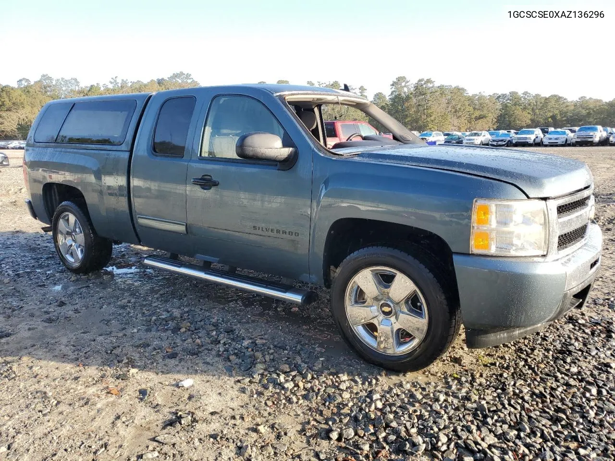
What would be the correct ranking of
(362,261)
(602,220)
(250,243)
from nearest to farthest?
1. (362,261)
2. (250,243)
3. (602,220)

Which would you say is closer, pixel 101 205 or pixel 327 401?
pixel 327 401

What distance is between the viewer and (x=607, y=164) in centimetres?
2014

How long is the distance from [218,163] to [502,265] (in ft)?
7.63

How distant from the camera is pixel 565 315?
4.15 m

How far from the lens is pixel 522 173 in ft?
9.47

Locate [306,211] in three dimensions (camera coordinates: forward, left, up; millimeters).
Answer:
(3514, 9, 140)

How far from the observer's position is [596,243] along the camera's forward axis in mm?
3414

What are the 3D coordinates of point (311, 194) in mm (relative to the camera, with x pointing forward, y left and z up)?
(3482, -26, 255)

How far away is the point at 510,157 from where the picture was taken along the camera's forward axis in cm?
345

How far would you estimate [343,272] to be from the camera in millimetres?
3344

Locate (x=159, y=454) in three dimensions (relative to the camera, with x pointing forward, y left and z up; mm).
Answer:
(2471, 746, -1129)

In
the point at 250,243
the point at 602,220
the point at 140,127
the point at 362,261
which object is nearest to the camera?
the point at 362,261

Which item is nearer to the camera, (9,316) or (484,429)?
(484,429)

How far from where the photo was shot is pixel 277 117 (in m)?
3.75

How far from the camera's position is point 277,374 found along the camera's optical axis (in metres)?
3.26

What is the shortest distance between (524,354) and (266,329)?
77.2 inches

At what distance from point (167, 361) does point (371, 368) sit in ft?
4.72

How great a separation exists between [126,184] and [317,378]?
271cm

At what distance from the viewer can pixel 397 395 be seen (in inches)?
118

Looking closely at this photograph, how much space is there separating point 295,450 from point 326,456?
0.17m

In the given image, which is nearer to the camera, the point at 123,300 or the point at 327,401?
the point at 327,401

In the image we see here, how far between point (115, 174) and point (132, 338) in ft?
5.65
